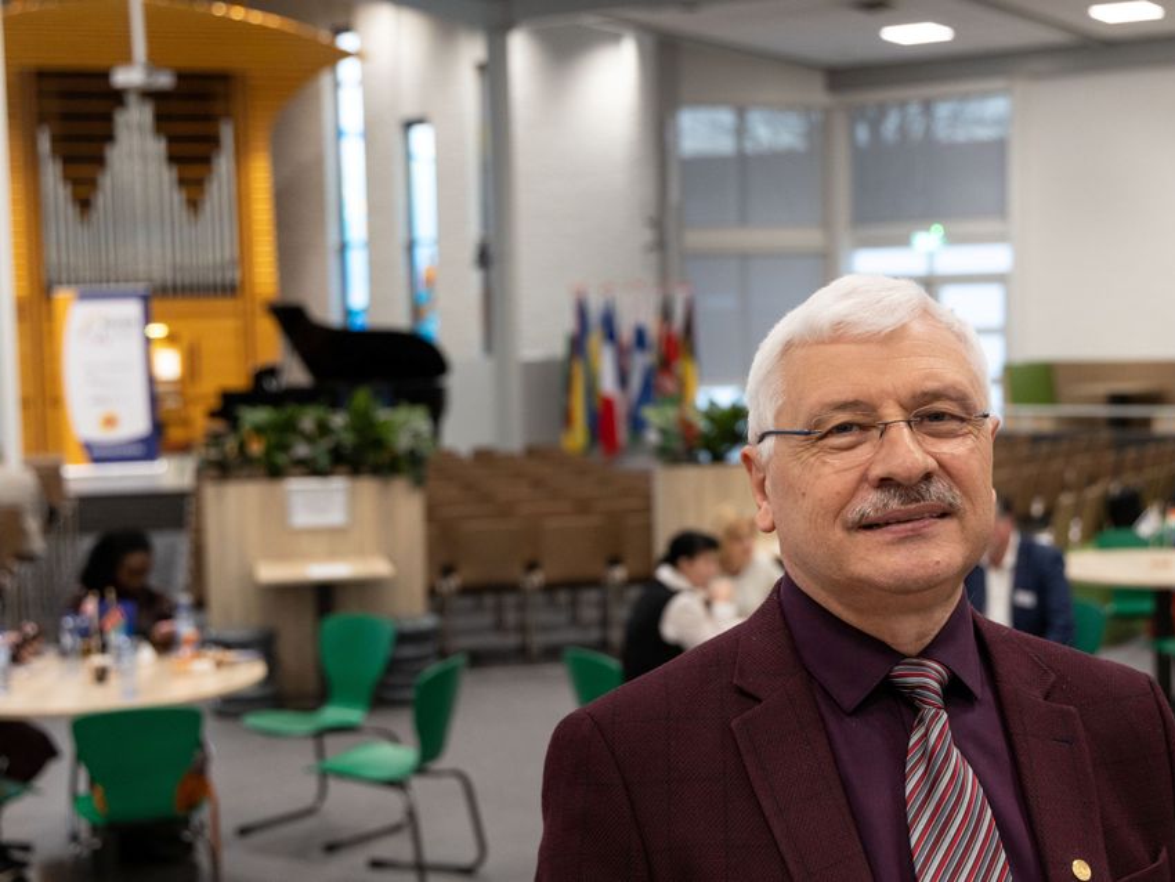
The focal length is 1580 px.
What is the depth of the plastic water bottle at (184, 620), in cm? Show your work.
Edge pixels: (182, 592), (190, 656)
Real size: about 26.1 cm
Size in the image = sqrt((190 - 182)^2 + (656 - 592)^2) = 64 px
Depth = focal length * real size / size in the image = 1580 * 26.1 / 64 = 644.3 cm
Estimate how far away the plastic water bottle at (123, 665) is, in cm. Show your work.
Edge pixels: (122, 633), (125, 699)
Real size: about 24.6 cm
Size in the image = sqrt((125 - 122)^2 + (699 - 633)^2) = 66 px
Depth = focal length * real size / size in the image = 1580 * 24.6 / 66 = 588.9 cm
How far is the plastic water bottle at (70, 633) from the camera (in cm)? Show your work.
Edge pixels: (71, 614), (70, 658)
Real size: about 17.3 cm
Size in the image = sqrt((71 - 70)^2 + (658 - 614)^2) = 44 px
Depth = focal length * real size / size in the image = 1580 * 17.3 / 44 = 621.2 cm
